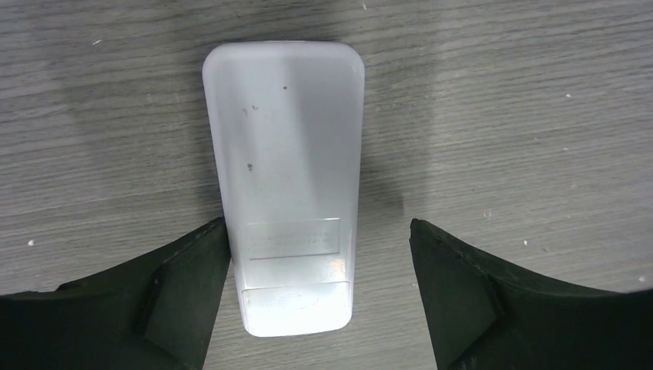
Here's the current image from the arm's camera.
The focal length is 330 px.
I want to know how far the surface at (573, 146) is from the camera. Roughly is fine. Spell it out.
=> six inches
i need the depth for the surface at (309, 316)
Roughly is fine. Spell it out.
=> six inches
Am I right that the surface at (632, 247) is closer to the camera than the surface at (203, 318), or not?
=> no
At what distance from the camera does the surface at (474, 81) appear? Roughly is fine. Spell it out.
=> five inches
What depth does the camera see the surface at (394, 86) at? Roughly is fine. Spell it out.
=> five inches
